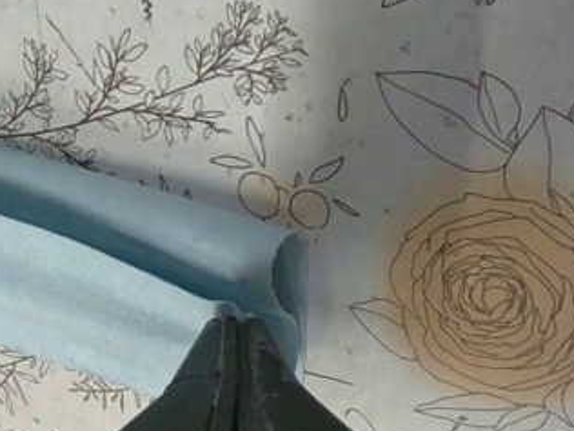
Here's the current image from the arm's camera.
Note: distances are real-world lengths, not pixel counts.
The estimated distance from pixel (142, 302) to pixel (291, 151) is 4.7 centimeters.
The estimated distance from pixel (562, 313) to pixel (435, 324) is 2.3 centimeters.
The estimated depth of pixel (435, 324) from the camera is 14.9 centimeters.
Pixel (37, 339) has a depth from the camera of 19.0 centimeters.
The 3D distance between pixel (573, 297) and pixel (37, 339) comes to 12.4 centimeters.
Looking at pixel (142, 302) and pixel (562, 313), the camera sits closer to pixel (562, 313).
